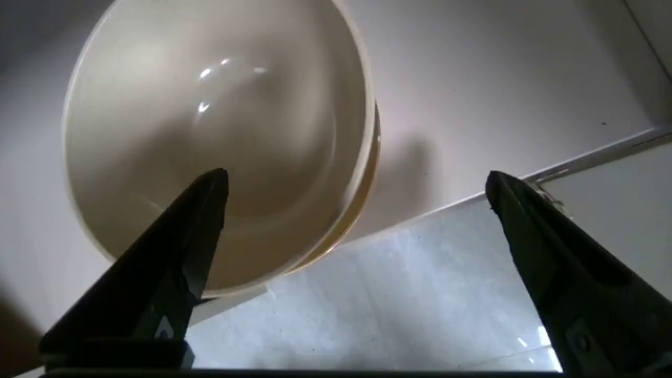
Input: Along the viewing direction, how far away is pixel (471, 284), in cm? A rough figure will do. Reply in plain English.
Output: Estimated at 55 cm.
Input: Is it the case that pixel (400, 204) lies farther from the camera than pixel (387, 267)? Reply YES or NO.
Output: NO
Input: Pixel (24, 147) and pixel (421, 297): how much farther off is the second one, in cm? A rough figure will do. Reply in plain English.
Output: Pixel (421, 297) is farther by 31 cm.
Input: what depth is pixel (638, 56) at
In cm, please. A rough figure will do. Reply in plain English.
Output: Looks like 17 cm.
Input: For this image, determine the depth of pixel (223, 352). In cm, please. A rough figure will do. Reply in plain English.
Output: Its depth is about 65 cm.
